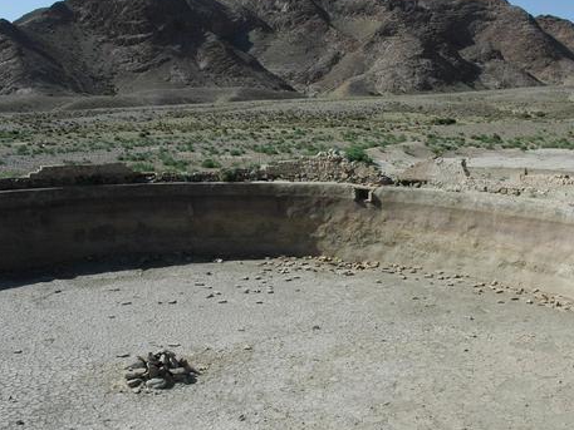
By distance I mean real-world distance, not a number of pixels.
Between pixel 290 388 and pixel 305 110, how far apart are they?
56.2m

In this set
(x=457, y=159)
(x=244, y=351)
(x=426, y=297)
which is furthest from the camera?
(x=457, y=159)

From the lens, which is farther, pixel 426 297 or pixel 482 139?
pixel 482 139

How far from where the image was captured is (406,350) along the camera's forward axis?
9.83 metres

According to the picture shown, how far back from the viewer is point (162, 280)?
13439 millimetres

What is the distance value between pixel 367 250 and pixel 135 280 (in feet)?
15.0

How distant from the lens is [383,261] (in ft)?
47.1

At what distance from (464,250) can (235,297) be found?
4411mm

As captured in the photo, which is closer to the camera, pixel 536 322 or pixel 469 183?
pixel 536 322

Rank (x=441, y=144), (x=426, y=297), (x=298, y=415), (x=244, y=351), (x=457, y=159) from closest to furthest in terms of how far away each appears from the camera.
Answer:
(x=298, y=415) < (x=244, y=351) < (x=426, y=297) < (x=457, y=159) < (x=441, y=144)

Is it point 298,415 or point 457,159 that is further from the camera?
point 457,159

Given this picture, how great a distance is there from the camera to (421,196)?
1428 cm

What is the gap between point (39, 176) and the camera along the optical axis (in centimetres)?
1518

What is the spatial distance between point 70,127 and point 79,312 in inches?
1496

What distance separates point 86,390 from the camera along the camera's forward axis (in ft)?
28.9

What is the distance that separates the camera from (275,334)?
1054cm

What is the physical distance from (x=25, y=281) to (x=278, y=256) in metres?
4.86

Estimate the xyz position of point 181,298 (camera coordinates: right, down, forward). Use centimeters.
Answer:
(-177, 141, 1230)

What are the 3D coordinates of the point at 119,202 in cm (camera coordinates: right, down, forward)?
(-348, -26, 1538)

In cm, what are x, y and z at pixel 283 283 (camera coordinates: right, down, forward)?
(-7, 124, 1304)

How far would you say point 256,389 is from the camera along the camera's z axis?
28.8 ft

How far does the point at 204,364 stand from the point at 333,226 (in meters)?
6.05

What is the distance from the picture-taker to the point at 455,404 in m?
8.19
